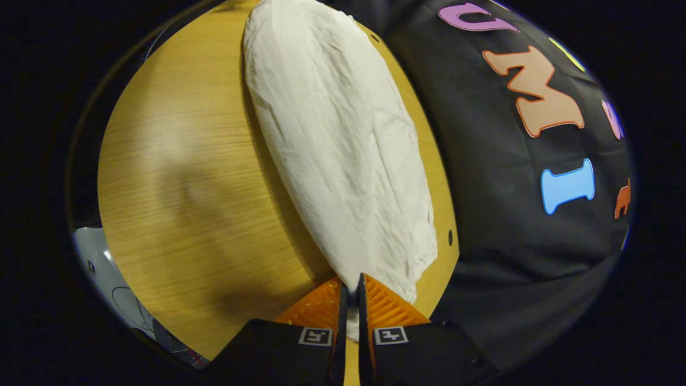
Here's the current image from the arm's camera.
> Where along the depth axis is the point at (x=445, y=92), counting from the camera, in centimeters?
51.4 cm
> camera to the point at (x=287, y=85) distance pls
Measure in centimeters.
12.4 cm
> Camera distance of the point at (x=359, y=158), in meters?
0.183 m
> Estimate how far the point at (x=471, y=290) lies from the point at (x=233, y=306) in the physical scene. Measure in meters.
0.933 m
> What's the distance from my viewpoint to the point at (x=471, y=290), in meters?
0.602 m
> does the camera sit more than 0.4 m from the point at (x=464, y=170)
Yep
